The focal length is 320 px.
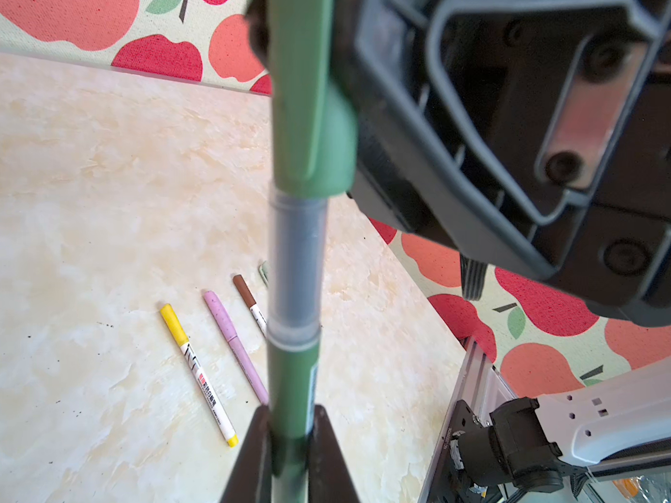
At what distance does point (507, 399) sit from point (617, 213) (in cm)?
78.6

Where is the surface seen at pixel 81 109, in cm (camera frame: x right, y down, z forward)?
(-33.3, -17.4, 37.3)

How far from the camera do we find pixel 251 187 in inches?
20.93

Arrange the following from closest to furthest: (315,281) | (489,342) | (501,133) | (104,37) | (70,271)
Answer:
1. (315,281)
2. (501,133)
3. (70,271)
4. (104,37)
5. (489,342)

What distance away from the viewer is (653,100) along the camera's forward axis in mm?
80

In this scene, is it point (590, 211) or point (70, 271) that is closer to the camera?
point (590, 211)

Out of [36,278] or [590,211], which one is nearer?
[590,211]

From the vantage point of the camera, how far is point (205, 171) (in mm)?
476

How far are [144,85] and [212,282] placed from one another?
0.347 meters

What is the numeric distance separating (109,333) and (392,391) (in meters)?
0.392

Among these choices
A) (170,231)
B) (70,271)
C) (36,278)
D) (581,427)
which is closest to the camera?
(36,278)

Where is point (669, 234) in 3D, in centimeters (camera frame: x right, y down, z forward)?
(6.8, -0.4, 7.8)

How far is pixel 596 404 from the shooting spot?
0.408 m

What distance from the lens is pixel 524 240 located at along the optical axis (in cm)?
7.7

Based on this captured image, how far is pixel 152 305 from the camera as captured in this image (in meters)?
0.316

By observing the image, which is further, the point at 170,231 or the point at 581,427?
the point at 581,427

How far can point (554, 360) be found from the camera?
0.741 m

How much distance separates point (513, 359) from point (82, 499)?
792 mm

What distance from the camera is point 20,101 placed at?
32.0cm

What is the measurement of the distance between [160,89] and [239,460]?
1.955 feet

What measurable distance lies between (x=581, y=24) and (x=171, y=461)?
0.340 metres

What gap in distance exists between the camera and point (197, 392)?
1.006 feet

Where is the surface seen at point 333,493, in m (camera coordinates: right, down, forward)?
(-0.001, 0.043, 0.065)
